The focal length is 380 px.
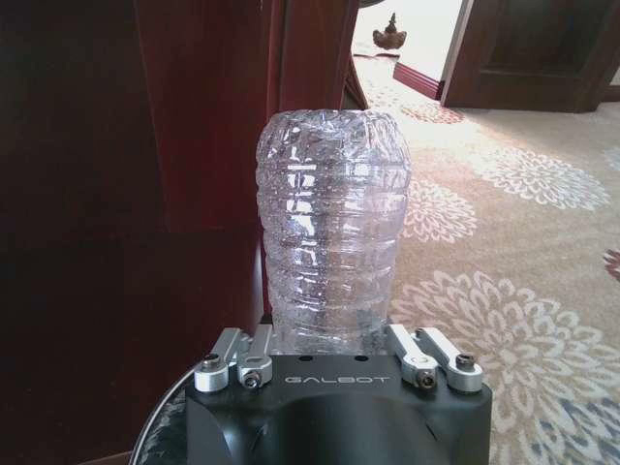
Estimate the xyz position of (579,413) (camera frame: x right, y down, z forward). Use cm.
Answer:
(42.7, 27.8, 58.5)

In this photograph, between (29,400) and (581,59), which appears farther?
(581,59)

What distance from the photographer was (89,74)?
55.4 cm

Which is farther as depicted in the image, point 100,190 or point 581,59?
point 581,59

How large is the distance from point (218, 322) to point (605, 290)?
82.9 cm

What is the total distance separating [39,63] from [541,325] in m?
0.95

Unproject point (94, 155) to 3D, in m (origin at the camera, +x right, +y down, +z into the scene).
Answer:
(-0.348, -0.131, 0.618)

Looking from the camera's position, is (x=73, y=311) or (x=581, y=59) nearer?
(x=73, y=311)

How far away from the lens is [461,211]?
3.416 ft

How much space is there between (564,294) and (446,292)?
26.5 cm

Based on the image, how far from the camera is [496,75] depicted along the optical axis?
173.0cm

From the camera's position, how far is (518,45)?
1.67 m

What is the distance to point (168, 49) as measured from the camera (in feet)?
1.87

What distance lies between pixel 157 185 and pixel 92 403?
1.201 ft

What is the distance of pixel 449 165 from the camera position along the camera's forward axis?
4.192 feet

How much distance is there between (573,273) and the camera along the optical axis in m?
0.86

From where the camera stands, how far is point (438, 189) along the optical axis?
113.6cm

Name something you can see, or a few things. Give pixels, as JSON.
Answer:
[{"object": "clear ribbed plastic bottle", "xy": [333, 233]}]
